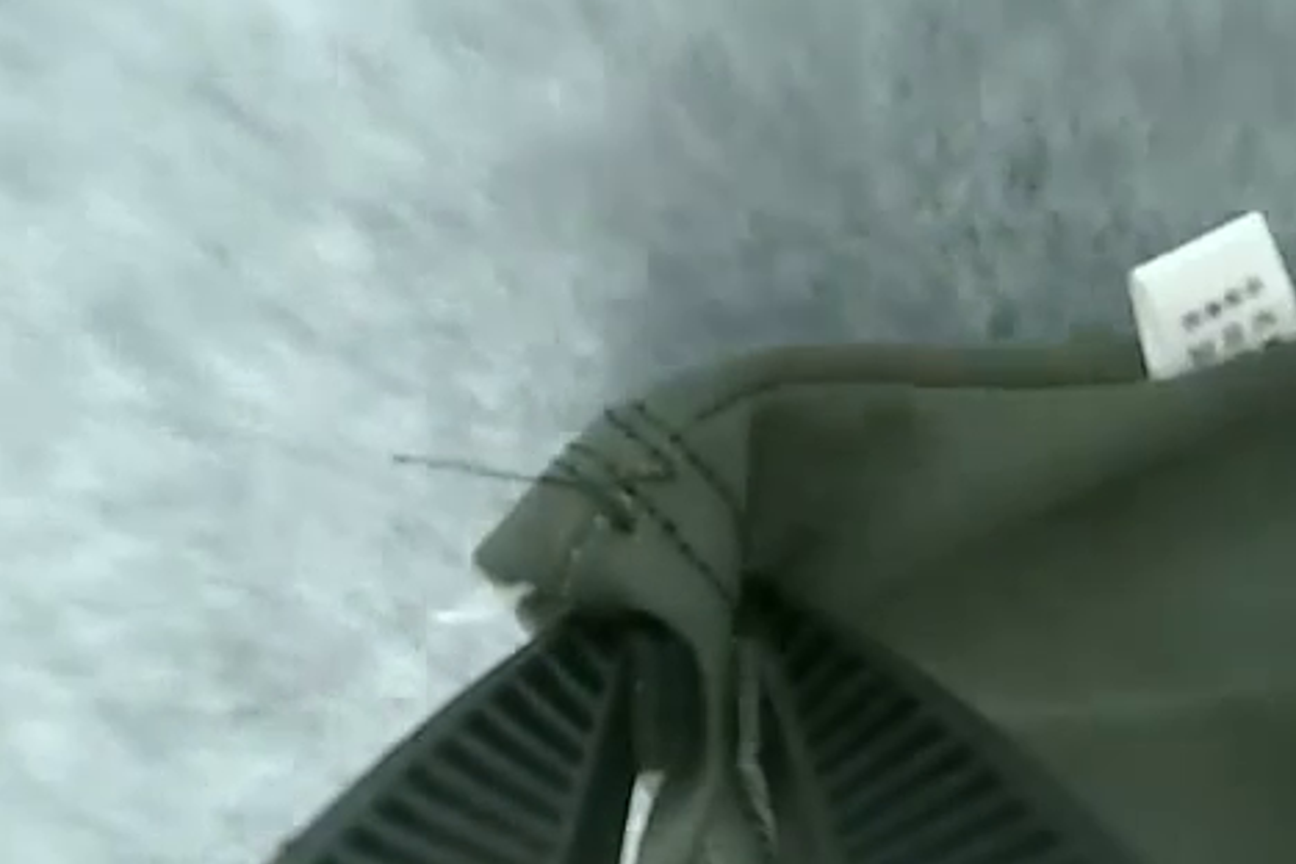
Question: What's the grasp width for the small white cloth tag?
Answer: approx. 1.7 cm

